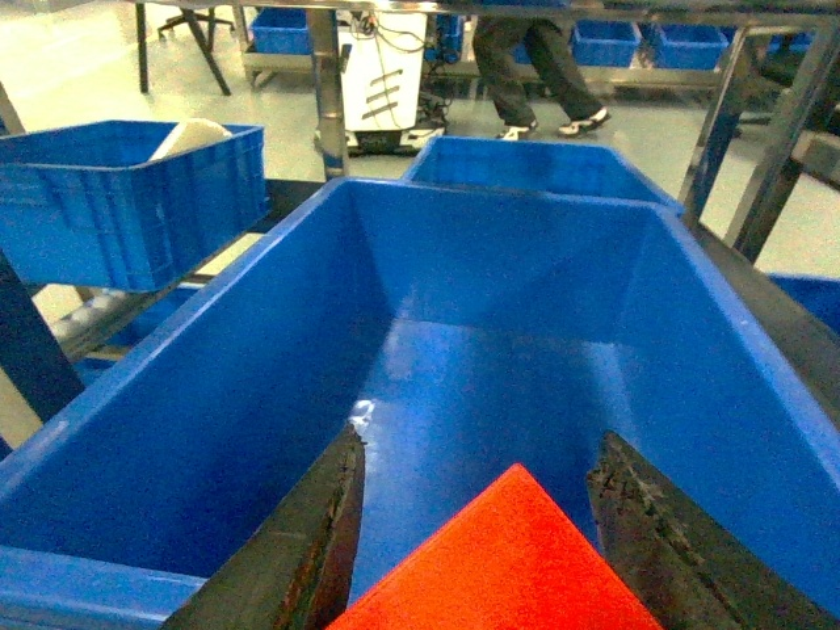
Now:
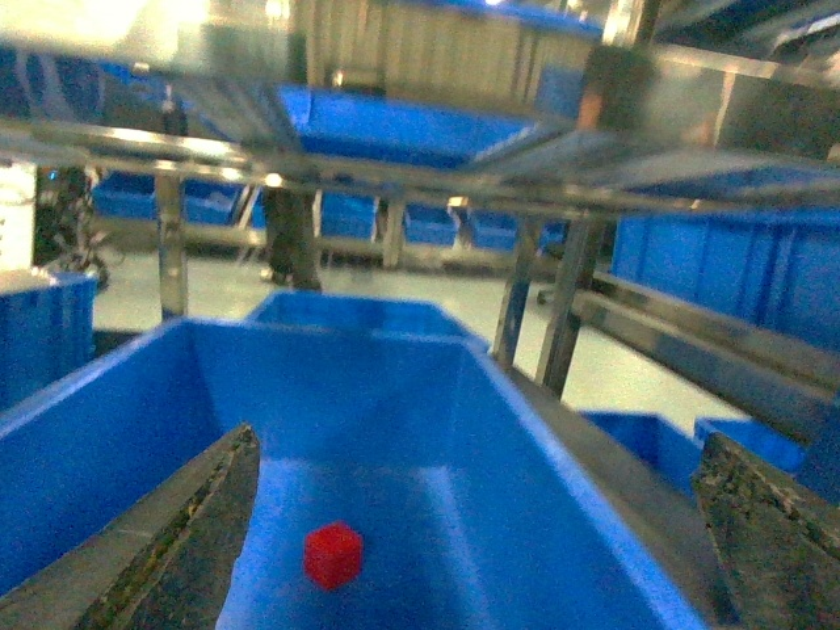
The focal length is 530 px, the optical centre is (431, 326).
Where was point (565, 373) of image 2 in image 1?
[766, 234]
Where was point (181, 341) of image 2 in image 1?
[344, 206]
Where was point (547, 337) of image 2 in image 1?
[750, 189]
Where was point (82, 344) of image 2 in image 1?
[257, 195]
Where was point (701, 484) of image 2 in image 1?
on the gripper
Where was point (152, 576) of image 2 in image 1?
on the gripper
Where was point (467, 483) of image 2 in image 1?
[643, 369]
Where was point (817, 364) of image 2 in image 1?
out of view
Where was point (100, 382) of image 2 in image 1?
[272, 255]
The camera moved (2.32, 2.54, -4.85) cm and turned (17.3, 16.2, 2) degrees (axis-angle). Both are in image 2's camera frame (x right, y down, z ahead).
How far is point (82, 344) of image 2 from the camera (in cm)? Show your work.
In image 1: (257, 195)
Lens distortion: small
Without the rotation = (257, 195) rotated by (-17.3, -16.2, -2) degrees = (74, 361)
Parallax in y = 361 - 344 = 17 px
Pixels from centre = 361 - 326 = 35 px
Depth = (focal length * move down - pixels from centre * move ahead) / parallax = (530 * 2.54 - 35 * (-4.85)) / 17 = (1346.2 - (-169.75)) / 17 = 1515.95 / 17 = 89.2 cm
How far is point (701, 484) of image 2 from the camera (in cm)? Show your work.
In image 1: it moves with the camera, so can't triangulate
Depth by eye: about 9.9 cm
